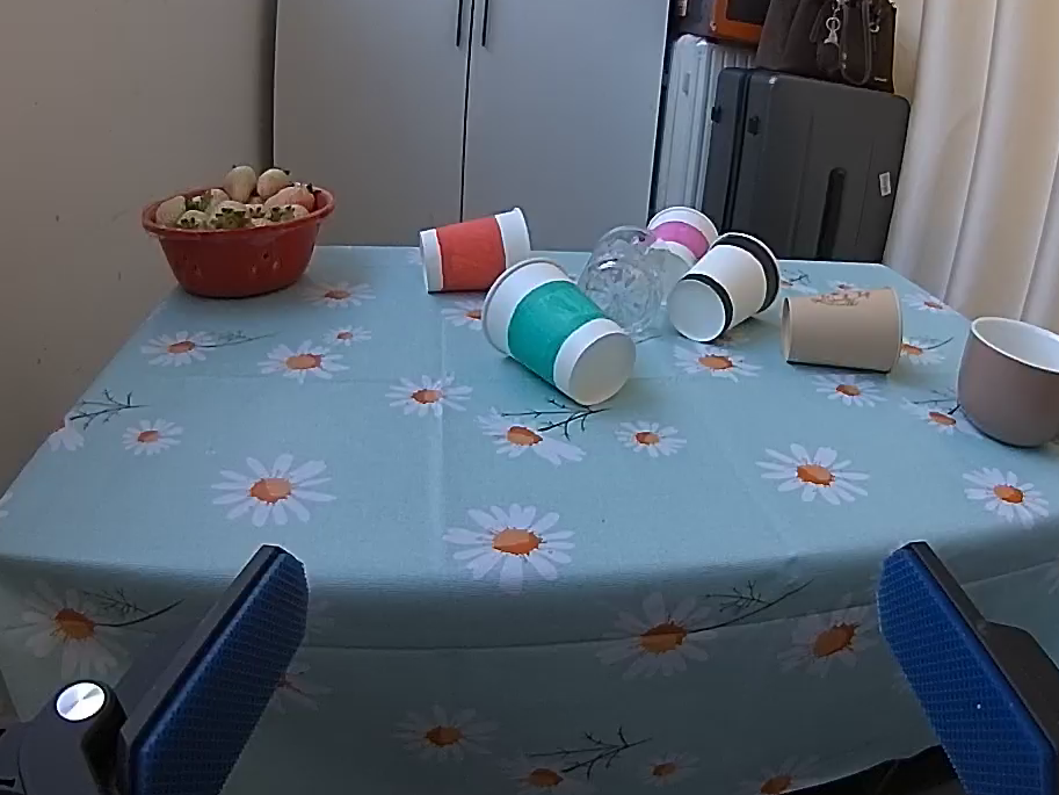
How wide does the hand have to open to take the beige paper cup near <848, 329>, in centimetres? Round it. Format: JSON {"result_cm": 6}
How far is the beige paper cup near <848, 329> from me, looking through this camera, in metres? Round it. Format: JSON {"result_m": 0.53}
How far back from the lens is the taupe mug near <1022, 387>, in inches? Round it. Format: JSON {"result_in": 17}
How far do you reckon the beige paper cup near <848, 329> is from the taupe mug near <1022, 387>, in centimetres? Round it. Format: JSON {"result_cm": 15}
